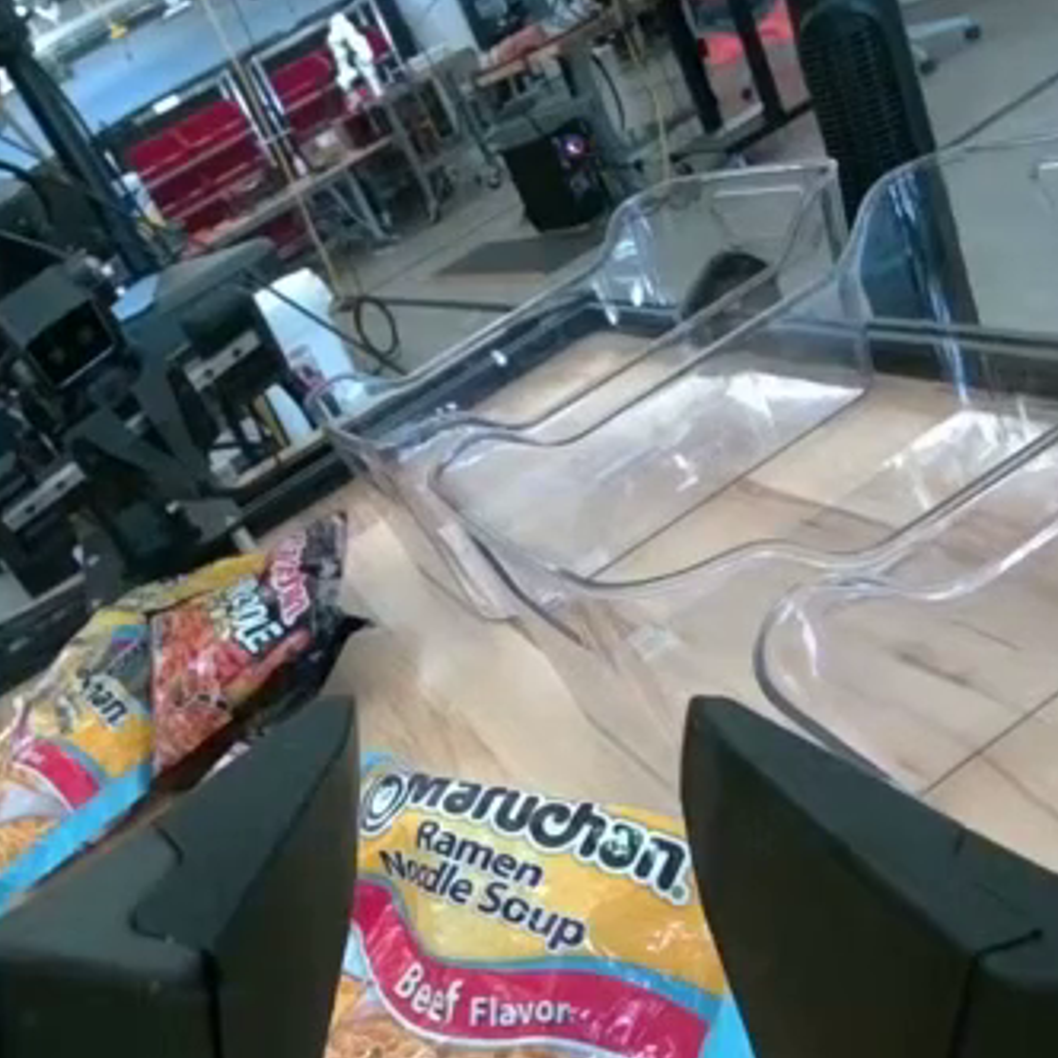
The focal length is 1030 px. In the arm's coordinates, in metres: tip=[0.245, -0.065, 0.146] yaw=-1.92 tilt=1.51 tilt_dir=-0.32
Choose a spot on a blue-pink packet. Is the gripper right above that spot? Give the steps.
Blue-pink packet: at (514, 948)
Where the gripper would land: below the image
Error right in the image: about -0.041 m
Error up in the image: about 0.079 m
Image right, in the arm's axes = (cos(yaw), sin(yaw)) = (cos(-1.92), sin(-1.92)) = (-0.342, -0.940)
Image up, in the arm's axes = (-sin(yaw), cos(yaw)) = (0.940, -0.342)
Move = error right * image right + error up * image up = -0.041 * (-0.342, -0.940) + 0.079 * (0.940, -0.342) = (0.088, 0.012) m
Goal = tip + move = (0.245, -0.065) + (0.088, 0.012) = (0.333, -0.053) m
Length of the move = sqrt(0.088^2 + 0.012^2) = 0.089 m
Lined up (within 0.02 m)? 0.089 >= 0.02, so no
